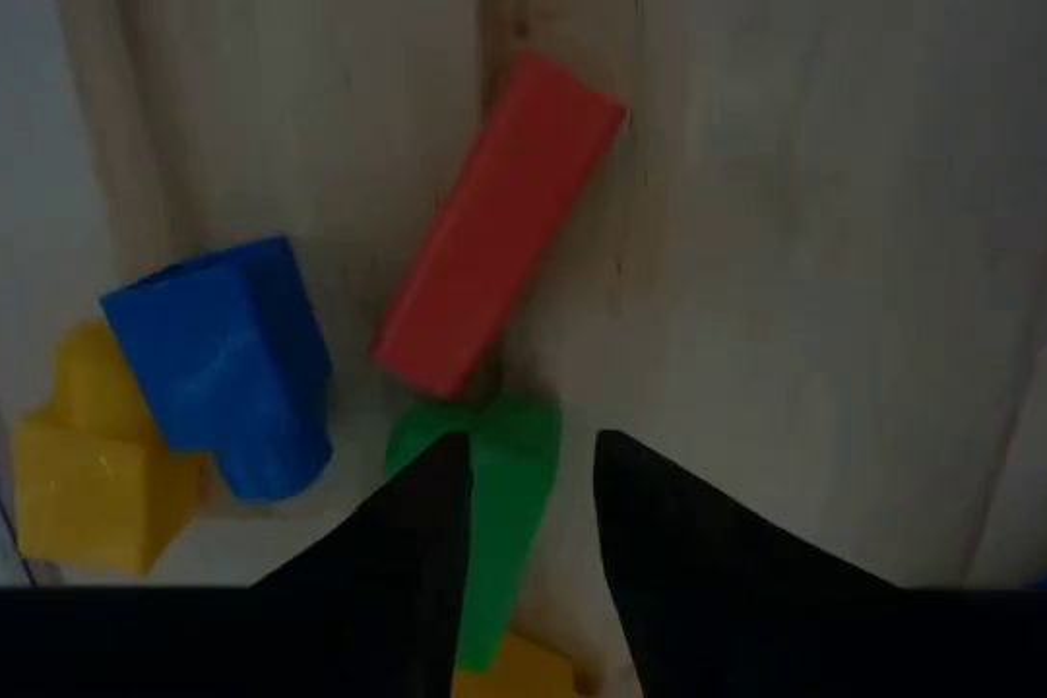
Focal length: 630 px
> how long the red block near (538, 152) is?
0.077 meters
> Let me know the depth of the red block near (538, 152).
0.136 meters
> Estimate the camera's range to the green block near (514, 427).
0.152 meters
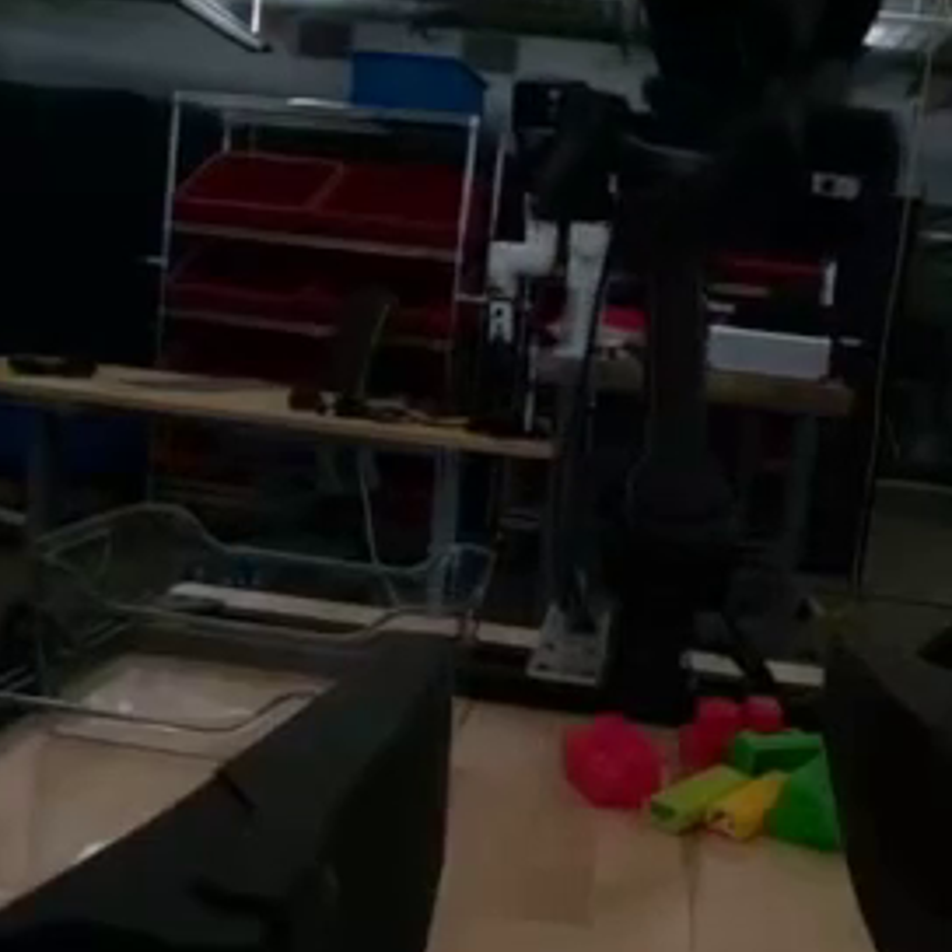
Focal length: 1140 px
> Let me know the depth of the small yellow plastic brick near (736, 813).
0.616 meters
> Estimate the camera's range to the red block near (614, 764).
0.633 meters
